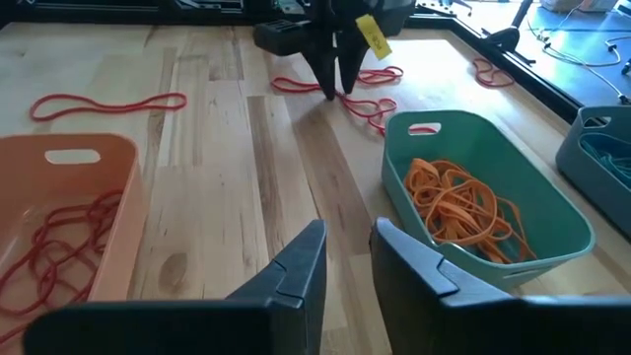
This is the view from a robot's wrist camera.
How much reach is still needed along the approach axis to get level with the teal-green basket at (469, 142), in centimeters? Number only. 19.7
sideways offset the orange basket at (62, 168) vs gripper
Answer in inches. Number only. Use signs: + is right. -7.7
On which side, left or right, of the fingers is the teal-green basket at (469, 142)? right
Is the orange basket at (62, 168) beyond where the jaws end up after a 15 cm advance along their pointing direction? no
